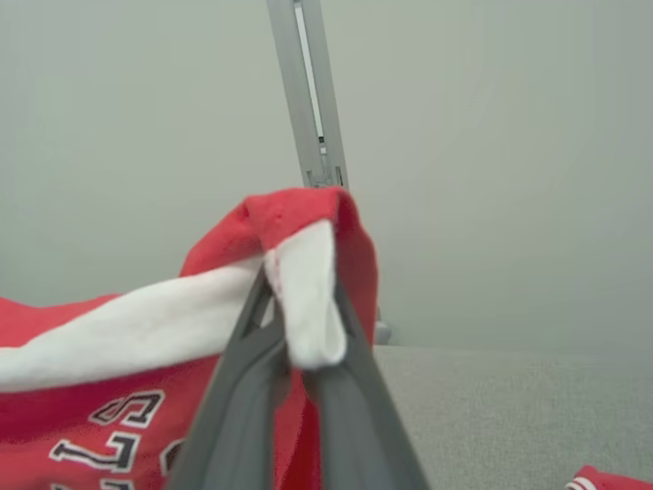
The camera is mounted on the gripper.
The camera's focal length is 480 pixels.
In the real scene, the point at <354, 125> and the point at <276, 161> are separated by 12.7 centimetres, point to point.
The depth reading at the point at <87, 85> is 69.1 centimetres.
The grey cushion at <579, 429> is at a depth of 42.4 centimetres.
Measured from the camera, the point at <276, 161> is 69.2 centimetres away.
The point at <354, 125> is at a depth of 64.7 centimetres.
